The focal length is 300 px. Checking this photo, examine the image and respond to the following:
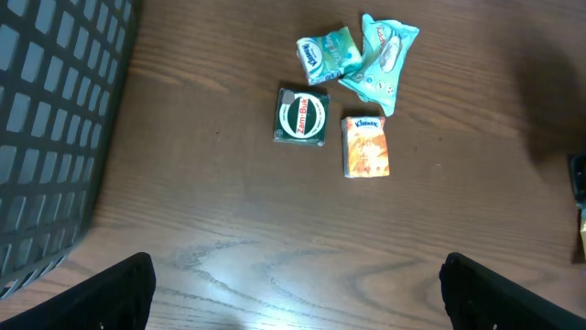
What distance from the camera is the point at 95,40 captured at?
0.895 ft

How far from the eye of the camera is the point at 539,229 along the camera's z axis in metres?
0.405

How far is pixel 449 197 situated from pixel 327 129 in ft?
0.615

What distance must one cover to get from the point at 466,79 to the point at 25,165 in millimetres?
493

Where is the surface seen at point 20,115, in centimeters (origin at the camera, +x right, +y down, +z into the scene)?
(-18.8, -3.4, 20.1)

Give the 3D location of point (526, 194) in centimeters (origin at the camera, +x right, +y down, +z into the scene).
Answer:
(32.0, 4.0, 40.7)

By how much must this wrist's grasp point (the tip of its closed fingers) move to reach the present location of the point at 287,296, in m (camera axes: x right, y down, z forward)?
(-0.009, 0.129, 0.274)

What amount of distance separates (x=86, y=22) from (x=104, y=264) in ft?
0.871

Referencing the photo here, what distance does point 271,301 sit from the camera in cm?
36.7

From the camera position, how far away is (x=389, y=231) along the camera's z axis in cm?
38.6

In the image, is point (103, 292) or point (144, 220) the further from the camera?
point (144, 220)

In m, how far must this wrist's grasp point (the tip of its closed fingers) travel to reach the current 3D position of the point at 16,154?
0.226

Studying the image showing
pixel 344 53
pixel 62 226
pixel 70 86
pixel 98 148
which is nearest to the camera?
pixel 70 86

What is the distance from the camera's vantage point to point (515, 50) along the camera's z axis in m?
0.421

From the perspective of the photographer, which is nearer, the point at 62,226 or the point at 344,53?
the point at 62,226

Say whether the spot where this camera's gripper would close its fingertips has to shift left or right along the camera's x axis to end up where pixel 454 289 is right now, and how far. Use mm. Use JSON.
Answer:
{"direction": "right", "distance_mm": 48}

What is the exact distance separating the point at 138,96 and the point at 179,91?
51 mm

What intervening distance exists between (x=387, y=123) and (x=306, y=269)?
218 millimetres

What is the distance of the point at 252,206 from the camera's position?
1.223ft

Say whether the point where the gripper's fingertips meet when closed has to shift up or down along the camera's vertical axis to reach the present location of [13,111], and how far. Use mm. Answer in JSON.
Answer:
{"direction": "up", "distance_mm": 70}

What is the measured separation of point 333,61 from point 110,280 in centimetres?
33.6

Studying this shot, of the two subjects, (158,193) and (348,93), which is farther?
(348,93)

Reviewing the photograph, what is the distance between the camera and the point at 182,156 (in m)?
0.369

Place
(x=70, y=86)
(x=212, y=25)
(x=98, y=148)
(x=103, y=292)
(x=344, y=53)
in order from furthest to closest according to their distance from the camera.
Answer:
1. (x=212, y=25)
2. (x=344, y=53)
3. (x=98, y=148)
4. (x=70, y=86)
5. (x=103, y=292)

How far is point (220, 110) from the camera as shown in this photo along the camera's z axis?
14.83 inches

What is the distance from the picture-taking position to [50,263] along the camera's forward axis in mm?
281

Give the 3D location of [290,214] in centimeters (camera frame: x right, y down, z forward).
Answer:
(-0.6, 6.1, 37.6)
